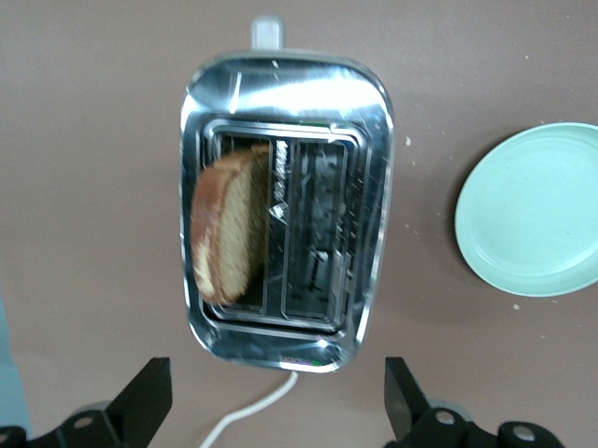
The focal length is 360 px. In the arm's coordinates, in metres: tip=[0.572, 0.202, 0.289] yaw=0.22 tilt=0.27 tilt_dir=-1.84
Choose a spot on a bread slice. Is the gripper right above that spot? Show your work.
Bread slice: pixel (229, 207)
Where the gripper would land: (308, 257)
Gap right in the picture: about -0.047 m
Gap up in the picture: about 0.050 m
Picture right, in the arm's axes = (cos(yaw), sin(yaw)) = (cos(0.22), sin(0.22)) = (0.976, 0.218)
Picture up, in the arm's axes = (-sin(yaw), cos(yaw)) = (-0.218, 0.976)
Move = gap right * picture right + gap up * picture up = -0.047 * (0.976, 0.218) + 0.050 * (-0.218, 0.976) = (-0.057, 0.039) m
Target = tip + move = (0.572, 0.202) + (-0.057, 0.039) = (0.515, 0.241) m
Length of the move = sqrt((-0.057)^2 + 0.039^2) = 0.069 m
Lined up (within 0.02 m)? 0.069 >= 0.02, so no
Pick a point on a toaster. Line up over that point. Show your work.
Toaster: pixel (319, 107)
Where the gripper would land: (308, 257)
Gap right in the picture: about 0.009 m
Gap up in the picture: about 0.110 m
Picture right, in the arm's axes = (cos(yaw), sin(yaw)) = (cos(0.22), sin(0.22)) = (0.976, 0.218)
Picture up, in the arm's axes = (-sin(yaw), cos(yaw)) = (-0.218, 0.976)
Move = gap right * picture right + gap up * picture up = 0.009 * (0.976, 0.218) + 0.110 * (-0.218, 0.976) = (-0.015, 0.109) m
Target = tip + move = (0.572, 0.202) + (-0.015, 0.109) = (0.557, 0.311) m
Length of the move = sqrt((-0.015)^2 + 0.109^2) = 0.110 m
Lined up before moving (within 0.02 m)? 0.110 >= 0.02, so no
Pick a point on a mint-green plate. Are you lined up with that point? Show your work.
Mint-green plate: pixel (526, 217)
Where the gripper would land: (308, 257)
Gap right in the picture: about 0.235 m
Gap up in the picture: about -0.016 m (as if seen from straight overhead; perspective puts the point's pixel above the landing spot)
Picture right, in the arm's axes = (cos(yaw), sin(yaw)) = (cos(0.22), sin(0.22)) = (0.976, 0.218)
Picture up, in the arm's axes = (-sin(yaw), cos(yaw)) = (-0.218, 0.976)
Move = gap right * picture right + gap up * picture up = 0.235 * (0.976, 0.218) + (-0.016) * (-0.218, 0.976) = (0.233, 0.036) m
Target = tip + move = (0.572, 0.202) + (0.233, 0.036) = (0.805, 0.238) m
Length of the move = sqrt(0.233^2 + 0.036^2) = 0.236 m
Lined up (within 0.02 m)? 0.236 >= 0.02, so no
